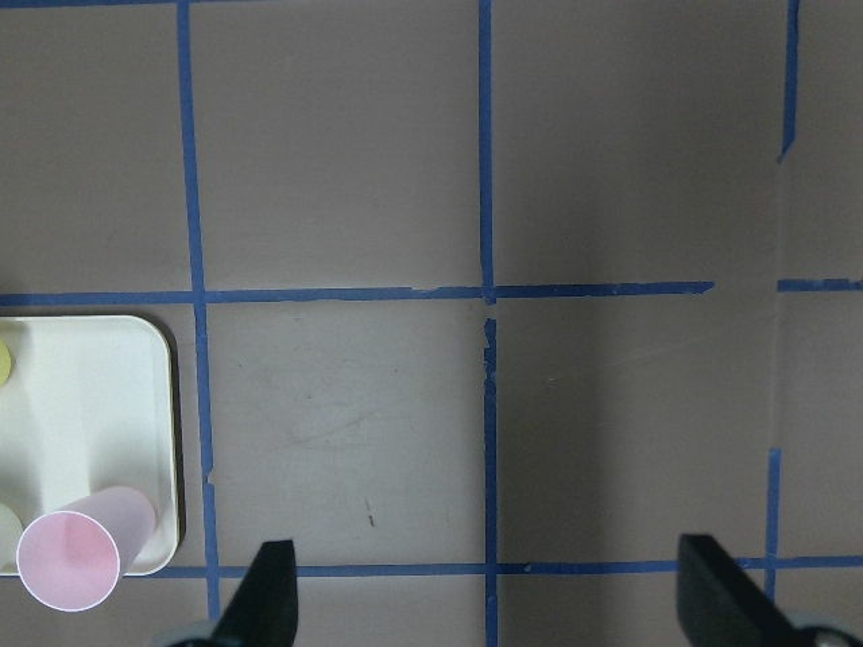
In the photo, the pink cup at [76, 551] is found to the left of the gripper.
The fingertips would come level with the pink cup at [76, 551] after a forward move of 0.294 m.
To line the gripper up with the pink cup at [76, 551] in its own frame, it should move 0.286 m to the left and 0.148 m down.
